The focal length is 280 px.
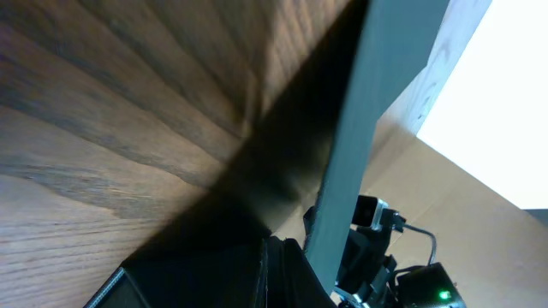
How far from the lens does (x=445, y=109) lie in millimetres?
653

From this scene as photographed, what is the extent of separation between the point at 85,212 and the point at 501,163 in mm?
888

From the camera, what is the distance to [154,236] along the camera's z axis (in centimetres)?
12.4

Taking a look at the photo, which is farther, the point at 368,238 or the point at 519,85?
the point at 519,85

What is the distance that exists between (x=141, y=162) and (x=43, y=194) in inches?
1.00

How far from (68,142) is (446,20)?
283 millimetres

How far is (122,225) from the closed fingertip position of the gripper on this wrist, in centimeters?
5.7

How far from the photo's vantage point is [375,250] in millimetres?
322

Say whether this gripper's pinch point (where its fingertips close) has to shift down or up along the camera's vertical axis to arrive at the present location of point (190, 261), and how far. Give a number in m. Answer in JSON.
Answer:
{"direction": "down", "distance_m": 0.027}

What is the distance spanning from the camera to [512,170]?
2.298ft

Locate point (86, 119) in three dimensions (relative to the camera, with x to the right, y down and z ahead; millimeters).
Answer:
(-45, -8, 65)

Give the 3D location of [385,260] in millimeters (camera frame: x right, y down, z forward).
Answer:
(122, 118, 308)

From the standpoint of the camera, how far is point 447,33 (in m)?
0.272

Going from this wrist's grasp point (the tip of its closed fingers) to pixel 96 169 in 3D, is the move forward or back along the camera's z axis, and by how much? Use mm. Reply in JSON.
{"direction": "back", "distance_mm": 19}

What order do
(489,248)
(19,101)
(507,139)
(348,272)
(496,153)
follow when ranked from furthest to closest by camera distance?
(489,248), (496,153), (507,139), (348,272), (19,101)

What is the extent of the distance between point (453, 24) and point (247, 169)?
0.254m

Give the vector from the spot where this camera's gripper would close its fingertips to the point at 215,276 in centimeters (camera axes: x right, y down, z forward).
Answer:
(-3.5, 3.8, 6.7)

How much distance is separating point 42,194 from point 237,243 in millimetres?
175

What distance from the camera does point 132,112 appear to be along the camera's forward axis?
72mm

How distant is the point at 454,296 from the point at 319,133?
0.271 metres

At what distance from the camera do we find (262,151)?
0.478ft

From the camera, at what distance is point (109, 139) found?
7.3 centimetres

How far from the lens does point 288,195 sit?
24.3cm

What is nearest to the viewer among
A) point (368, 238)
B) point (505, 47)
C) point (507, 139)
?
point (368, 238)

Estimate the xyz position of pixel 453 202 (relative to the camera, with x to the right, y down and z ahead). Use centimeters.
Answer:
(55.5, 14.9, 86.6)

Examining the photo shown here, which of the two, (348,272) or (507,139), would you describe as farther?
(507,139)

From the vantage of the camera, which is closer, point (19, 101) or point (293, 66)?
point (19, 101)
